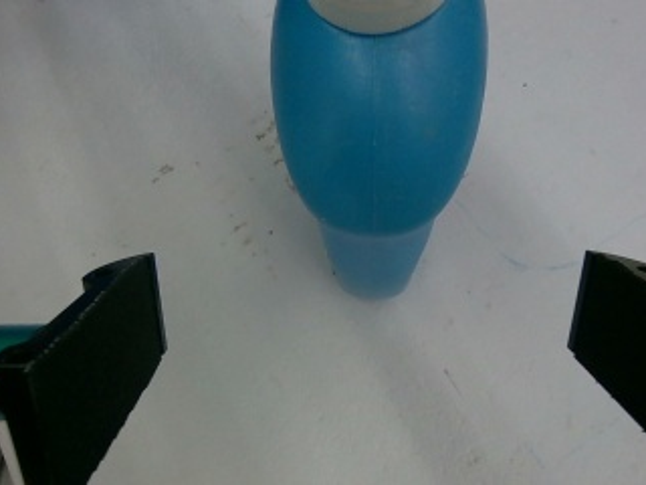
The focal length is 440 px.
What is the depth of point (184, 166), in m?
0.28
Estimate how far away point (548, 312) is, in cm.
23.6
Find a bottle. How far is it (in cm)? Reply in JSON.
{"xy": [380, 59], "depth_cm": 8.8}
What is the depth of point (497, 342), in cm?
23.5
